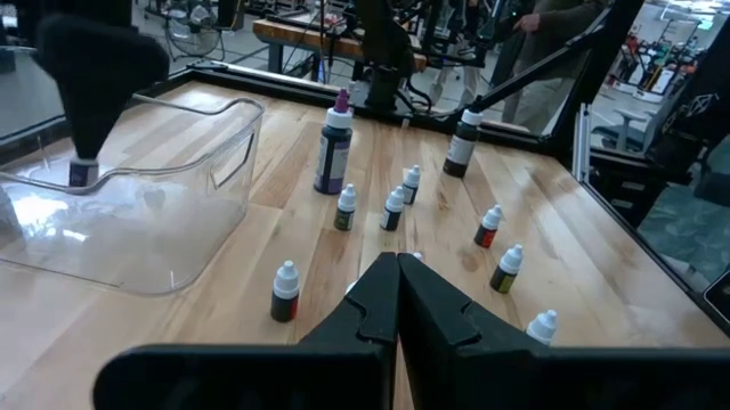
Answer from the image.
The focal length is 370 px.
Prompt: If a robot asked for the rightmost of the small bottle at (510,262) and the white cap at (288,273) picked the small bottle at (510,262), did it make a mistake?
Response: No

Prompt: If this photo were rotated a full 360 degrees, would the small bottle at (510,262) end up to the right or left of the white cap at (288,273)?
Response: Right

